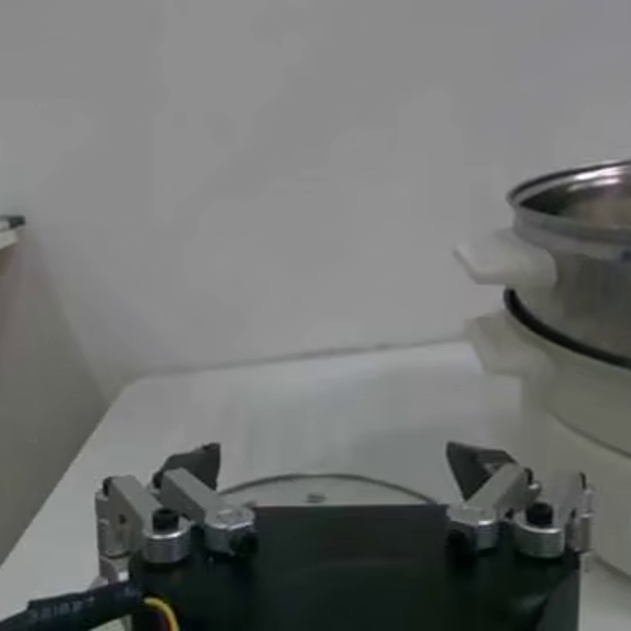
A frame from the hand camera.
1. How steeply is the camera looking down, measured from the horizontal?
20 degrees
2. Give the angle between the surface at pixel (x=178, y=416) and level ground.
0 degrees
